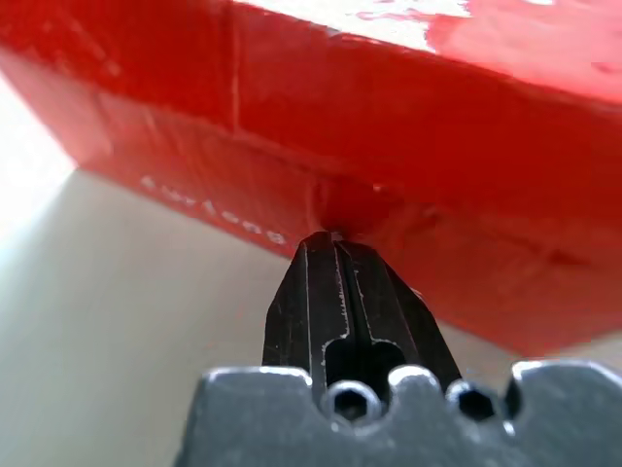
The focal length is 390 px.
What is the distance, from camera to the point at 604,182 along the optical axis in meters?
0.067

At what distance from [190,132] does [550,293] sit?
0.090 m

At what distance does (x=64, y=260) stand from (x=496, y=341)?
142 millimetres

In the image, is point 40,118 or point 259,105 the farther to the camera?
point 40,118

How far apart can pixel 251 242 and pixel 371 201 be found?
0.063 m

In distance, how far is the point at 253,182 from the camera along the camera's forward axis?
0.094 metres

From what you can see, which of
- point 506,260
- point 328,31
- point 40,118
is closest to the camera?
point 328,31

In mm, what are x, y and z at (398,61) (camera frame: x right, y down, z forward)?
(15, -28, 61)

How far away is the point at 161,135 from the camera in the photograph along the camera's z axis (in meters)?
0.094

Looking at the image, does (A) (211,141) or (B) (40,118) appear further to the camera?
(B) (40,118)

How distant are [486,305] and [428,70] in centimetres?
6.4

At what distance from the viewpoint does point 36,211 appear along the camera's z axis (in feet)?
0.454

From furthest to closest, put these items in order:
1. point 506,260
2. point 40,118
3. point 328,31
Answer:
point 40,118 → point 506,260 → point 328,31

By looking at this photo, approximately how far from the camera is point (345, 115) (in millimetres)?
69

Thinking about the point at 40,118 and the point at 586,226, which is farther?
the point at 40,118

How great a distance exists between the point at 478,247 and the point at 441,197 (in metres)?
0.016

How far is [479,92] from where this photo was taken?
0.063m

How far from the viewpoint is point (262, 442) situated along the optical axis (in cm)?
4.4

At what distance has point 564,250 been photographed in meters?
0.078

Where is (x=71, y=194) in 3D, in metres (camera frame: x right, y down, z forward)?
(-0.088, -0.015, 0.143)

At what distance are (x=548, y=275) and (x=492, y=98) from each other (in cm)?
4.4

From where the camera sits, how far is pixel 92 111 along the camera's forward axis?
0.099 m

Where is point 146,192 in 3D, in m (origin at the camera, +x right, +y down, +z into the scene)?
(-0.059, -0.015, 0.140)
